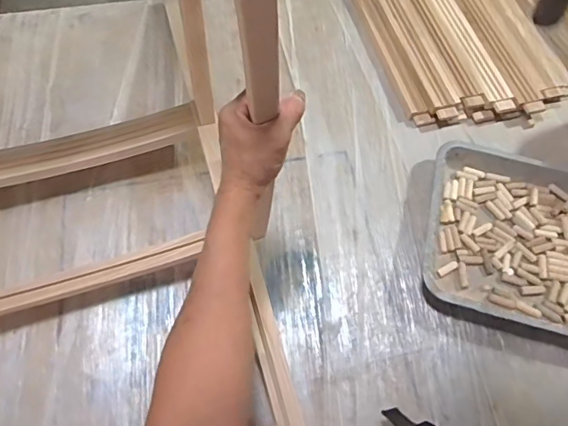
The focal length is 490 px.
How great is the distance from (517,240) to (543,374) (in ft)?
0.68

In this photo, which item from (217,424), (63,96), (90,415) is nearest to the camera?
(217,424)

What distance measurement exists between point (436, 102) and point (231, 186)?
55.6cm

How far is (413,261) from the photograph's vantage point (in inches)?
31.67

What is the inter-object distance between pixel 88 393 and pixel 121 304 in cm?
12.4

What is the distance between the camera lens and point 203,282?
1.526 ft

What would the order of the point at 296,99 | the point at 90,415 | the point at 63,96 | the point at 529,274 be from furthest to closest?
the point at 63,96 → the point at 529,274 → the point at 90,415 → the point at 296,99

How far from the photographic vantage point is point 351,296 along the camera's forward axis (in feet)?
2.57

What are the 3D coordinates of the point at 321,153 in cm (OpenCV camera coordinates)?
(7.2, -11.2, 88.4)

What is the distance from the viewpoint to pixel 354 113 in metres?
0.93

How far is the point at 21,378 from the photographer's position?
731 millimetres

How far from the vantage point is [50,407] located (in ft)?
2.36

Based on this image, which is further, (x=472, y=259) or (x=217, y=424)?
(x=472, y=259)

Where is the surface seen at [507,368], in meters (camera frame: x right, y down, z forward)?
(0.331, 0.223, 0.735)

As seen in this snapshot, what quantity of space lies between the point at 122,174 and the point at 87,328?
25.2cm

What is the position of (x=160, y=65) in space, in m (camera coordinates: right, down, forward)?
(-0.249, -0.304, 0.969)

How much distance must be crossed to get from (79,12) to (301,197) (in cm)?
64.2

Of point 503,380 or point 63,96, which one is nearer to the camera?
point 503,380

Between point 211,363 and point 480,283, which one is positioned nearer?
point 211,363

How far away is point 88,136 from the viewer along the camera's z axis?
32.36 inches

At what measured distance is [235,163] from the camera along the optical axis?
1.607ft

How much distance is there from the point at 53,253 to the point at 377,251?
1.707ft

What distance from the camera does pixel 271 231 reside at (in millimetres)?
819
